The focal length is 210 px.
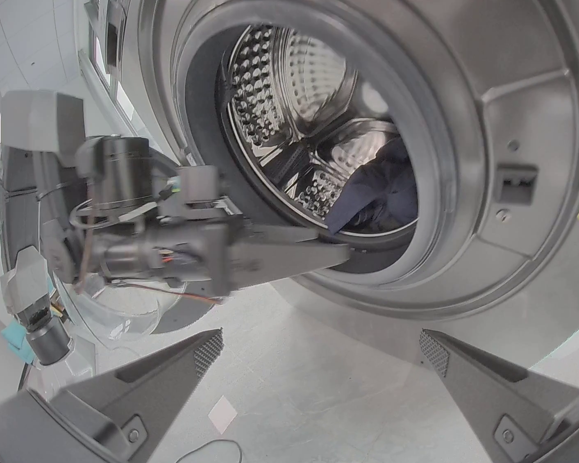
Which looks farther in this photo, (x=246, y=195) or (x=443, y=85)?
(x=246, y=195)

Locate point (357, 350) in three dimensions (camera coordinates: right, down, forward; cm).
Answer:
(16.3, 30.4, 47.8)

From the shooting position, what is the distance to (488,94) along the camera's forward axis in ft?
0.176

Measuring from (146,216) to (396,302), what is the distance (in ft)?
0.893

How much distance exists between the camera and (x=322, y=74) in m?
0.363

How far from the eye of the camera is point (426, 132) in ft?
0.277

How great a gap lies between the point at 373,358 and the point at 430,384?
14.7 centimetres

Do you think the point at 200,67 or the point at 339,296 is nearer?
the point at 200,67

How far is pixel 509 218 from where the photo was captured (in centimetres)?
7.8

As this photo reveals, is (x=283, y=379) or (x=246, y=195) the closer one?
(x=246, y=195)

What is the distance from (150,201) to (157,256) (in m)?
0.048

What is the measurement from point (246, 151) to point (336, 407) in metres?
0.571

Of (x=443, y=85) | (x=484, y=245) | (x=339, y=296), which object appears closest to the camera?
(x=443, y=85)

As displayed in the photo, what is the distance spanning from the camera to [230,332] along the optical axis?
0.738m

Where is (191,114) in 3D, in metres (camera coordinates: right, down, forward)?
(-0.120, -0.137, 0.224)

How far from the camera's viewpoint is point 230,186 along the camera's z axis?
0.335 metres

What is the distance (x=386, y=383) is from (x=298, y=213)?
16.70 inches

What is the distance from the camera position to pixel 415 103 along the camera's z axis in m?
0.079

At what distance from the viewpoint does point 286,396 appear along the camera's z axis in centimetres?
47.4

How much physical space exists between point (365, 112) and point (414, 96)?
33.9 cm

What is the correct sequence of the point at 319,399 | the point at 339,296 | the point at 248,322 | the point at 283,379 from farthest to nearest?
the point at 248,322 → the point at 283,379 → the point at 319,399 → the point at 339,296

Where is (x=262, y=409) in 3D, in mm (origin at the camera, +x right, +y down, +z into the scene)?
(-84, 475, 471)

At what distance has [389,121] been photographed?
1.117 ft
